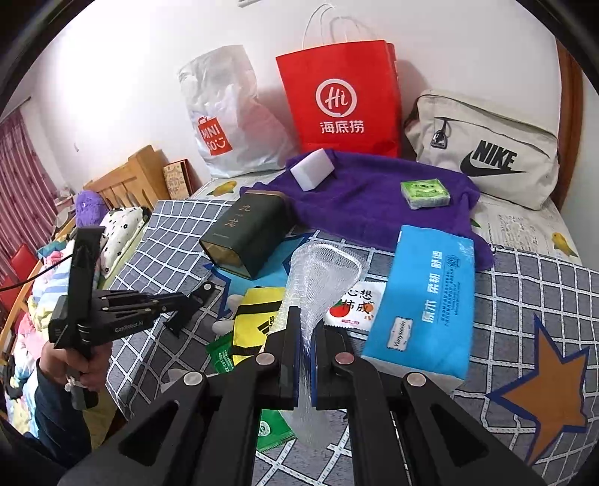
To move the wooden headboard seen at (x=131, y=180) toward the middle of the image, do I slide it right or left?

right

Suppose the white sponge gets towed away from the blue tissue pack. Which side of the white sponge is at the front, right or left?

left

